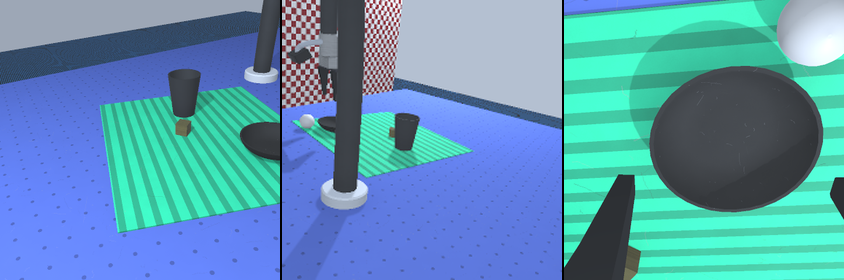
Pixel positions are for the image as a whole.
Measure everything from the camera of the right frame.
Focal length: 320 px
[request] how to center the jaws on the ball seen at (x=817, y=29)? left or right, up or down, how much
(Unit: metres) Number only. Positive means right and down.
[reply] +0.048, -0.052
[request] Question for the scene: gripper goes 0.12 meters ahead in its facing direction — is the ball seen at (x=817, y=29) still beyond it?
[reply] No
